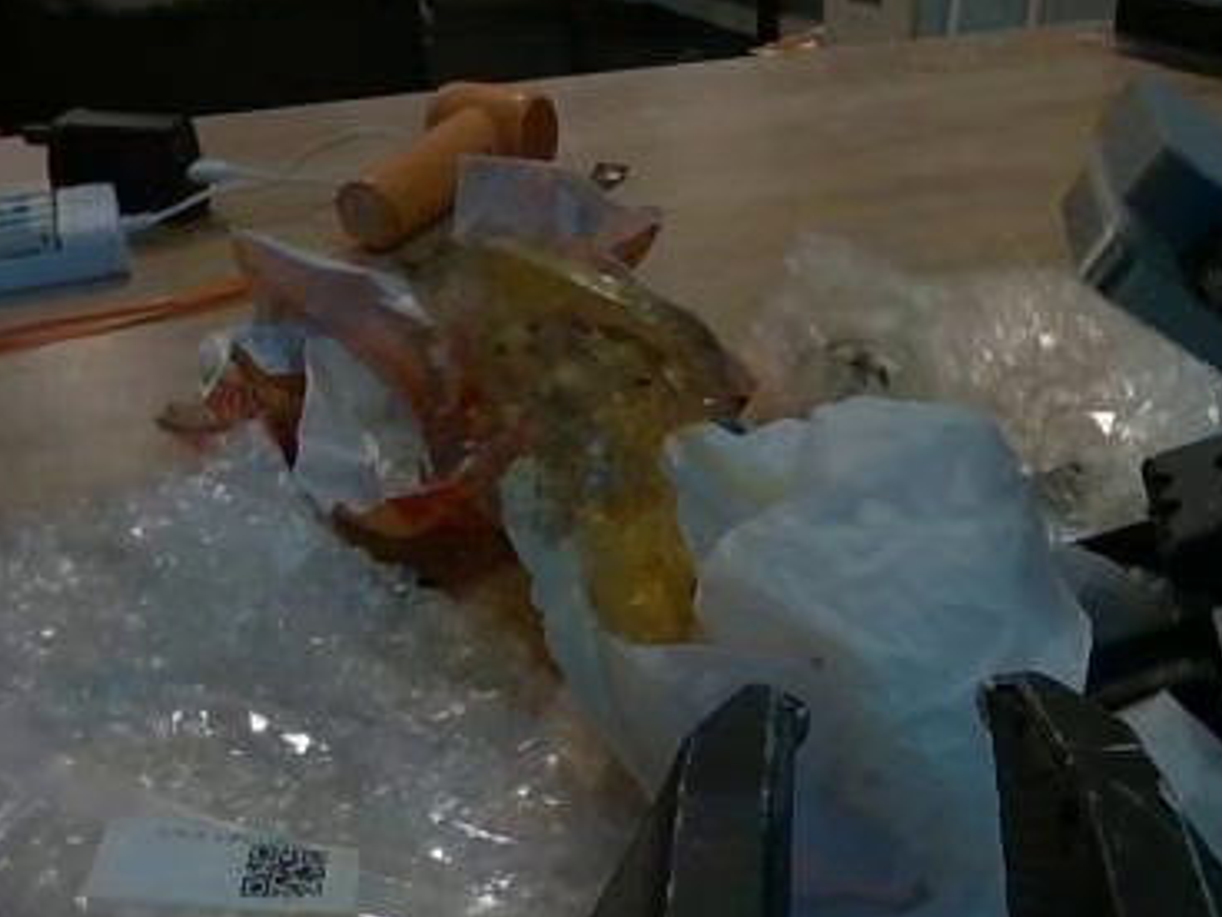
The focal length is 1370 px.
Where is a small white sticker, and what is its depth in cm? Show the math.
Location: (234, 868)
Opposite edges: (93, 856), (361, 872)
Size in the image = sqrt((361 - 93)**2 + (872 - 856)**2) = 268 px
Actual size ~ 4.4 cm
Distance from the camera = focal length * actual size / size in the image = 1370 * 4.4 / 268 = 22.5 cm
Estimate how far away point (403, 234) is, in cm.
55.4
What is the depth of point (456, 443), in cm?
30.7
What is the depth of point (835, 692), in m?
0.173
